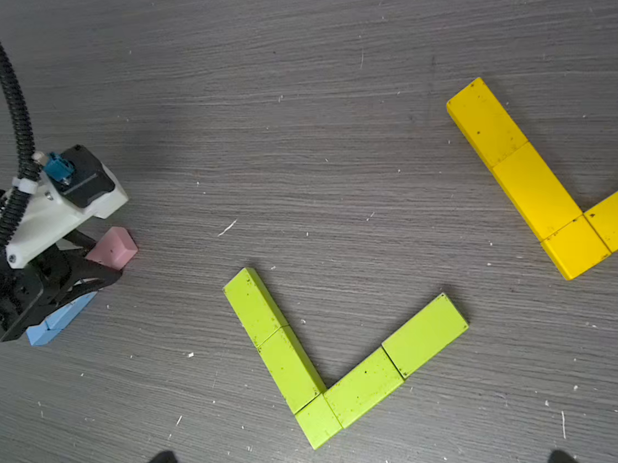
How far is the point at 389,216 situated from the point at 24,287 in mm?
283

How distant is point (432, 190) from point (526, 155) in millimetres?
72

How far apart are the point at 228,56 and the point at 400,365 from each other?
32.9 cm

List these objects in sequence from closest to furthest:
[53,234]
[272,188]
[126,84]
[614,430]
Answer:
[614,430], [53,234], [272,188], [126,84]

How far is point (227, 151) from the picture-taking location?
389mm

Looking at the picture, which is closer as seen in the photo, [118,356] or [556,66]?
[556,66]

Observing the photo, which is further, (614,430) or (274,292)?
(274,292)

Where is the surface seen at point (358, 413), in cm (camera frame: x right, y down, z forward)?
(3.8, 13.0, 27.3)

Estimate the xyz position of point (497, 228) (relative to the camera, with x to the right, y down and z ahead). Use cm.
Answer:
(14.2, -0.2, 25.9)

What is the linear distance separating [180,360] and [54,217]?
157mm

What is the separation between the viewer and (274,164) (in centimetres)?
36.2

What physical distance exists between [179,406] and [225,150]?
235 mm

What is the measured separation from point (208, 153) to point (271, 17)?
0.459 feet

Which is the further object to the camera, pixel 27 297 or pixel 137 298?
pixel 137 298

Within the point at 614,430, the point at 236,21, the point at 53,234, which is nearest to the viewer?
the point at 614,430

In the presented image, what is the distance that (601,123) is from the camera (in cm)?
23.7

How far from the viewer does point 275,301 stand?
1.111 feet

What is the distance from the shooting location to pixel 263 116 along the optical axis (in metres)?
0.376

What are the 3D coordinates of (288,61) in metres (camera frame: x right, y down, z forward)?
(-0.016, -0.150, 0.372)

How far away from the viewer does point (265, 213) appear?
0.358 m

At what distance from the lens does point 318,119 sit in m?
0.347

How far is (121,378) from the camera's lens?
411mm

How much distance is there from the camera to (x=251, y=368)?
34.0cm
